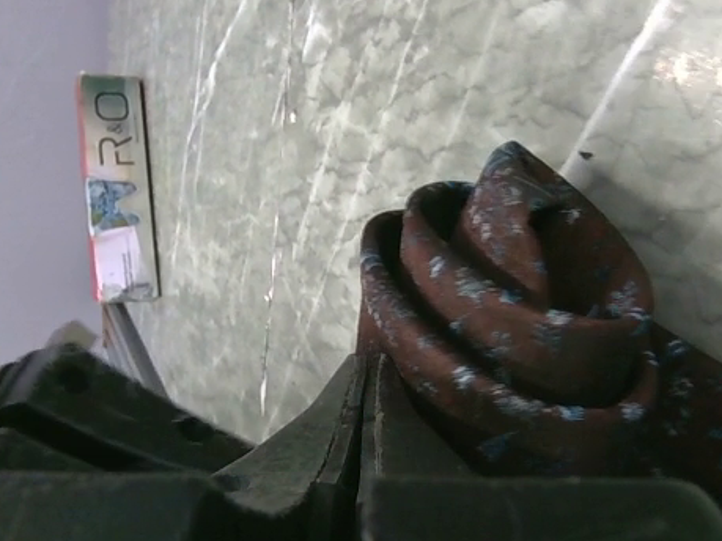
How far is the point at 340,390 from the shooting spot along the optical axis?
0.376 feet

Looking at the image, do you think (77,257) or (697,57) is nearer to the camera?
(697,57)

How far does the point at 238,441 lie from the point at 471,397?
0.087 m

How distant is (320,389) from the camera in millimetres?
257

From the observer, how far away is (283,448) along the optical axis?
0.285 feet

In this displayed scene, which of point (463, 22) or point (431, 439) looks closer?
point (431, 439)

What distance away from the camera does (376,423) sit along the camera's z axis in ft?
0.318

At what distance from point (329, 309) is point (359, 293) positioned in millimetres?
26

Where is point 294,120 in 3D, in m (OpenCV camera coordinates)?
(-0.028, -0.063, 0.264)

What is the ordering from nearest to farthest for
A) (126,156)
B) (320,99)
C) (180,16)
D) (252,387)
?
1. (320,99)
2. (252,387)
3. (180,16)
4. (126,156)

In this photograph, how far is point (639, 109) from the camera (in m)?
0.120

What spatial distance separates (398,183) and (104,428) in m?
0.109

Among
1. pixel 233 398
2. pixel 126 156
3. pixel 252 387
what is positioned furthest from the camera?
pixel 126 156

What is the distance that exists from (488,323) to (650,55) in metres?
0.062

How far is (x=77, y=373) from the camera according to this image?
0.160 metres

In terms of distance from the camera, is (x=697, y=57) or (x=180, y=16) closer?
(x=697, y=57)

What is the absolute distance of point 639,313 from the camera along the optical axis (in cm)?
10.4

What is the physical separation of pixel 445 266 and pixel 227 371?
0.278 metres

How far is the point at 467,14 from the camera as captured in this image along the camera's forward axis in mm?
164

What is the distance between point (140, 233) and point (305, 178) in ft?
1.007

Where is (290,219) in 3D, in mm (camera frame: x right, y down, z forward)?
(-31, -22, 275)

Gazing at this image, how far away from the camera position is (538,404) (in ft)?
0.320

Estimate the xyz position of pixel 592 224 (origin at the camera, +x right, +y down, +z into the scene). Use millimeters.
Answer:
(44, -9, 117)
